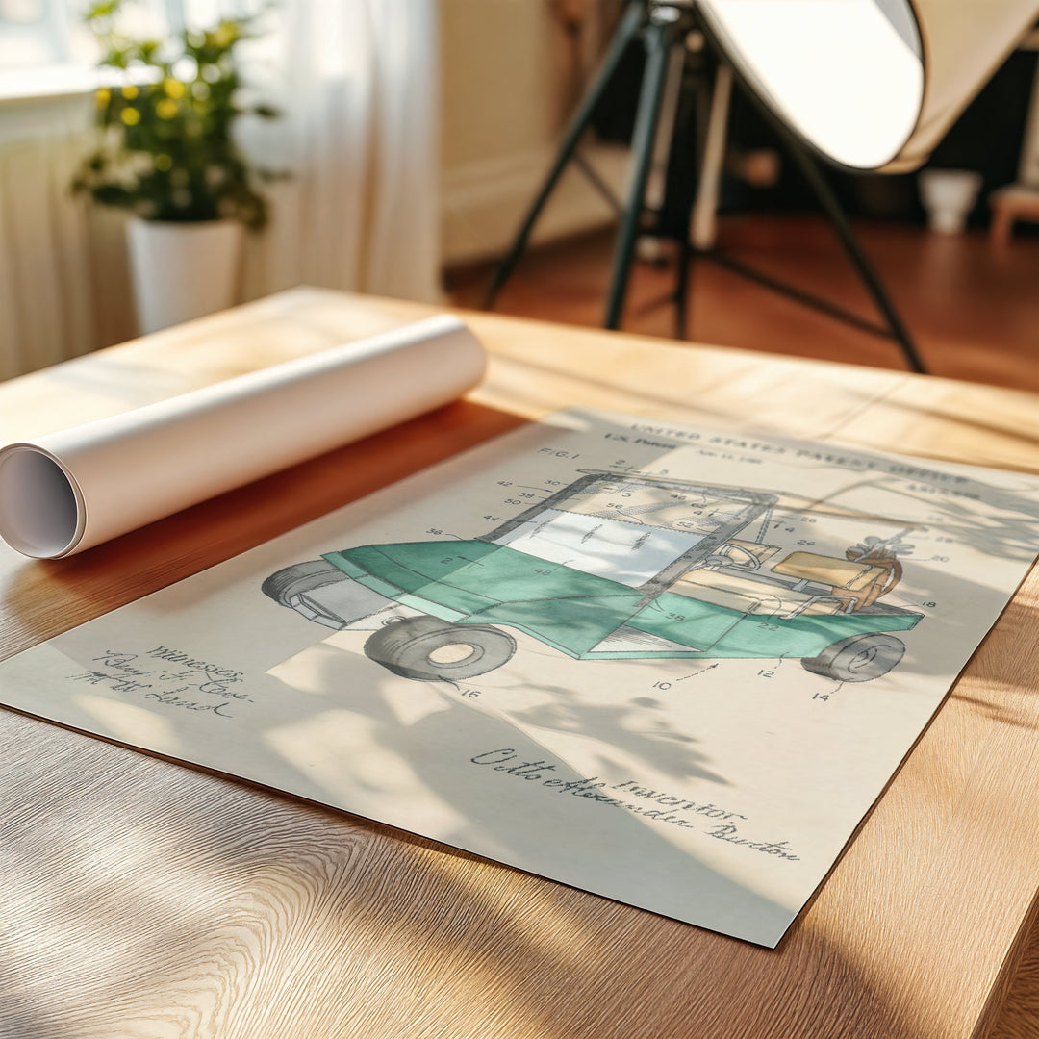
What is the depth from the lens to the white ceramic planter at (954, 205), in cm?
417.2
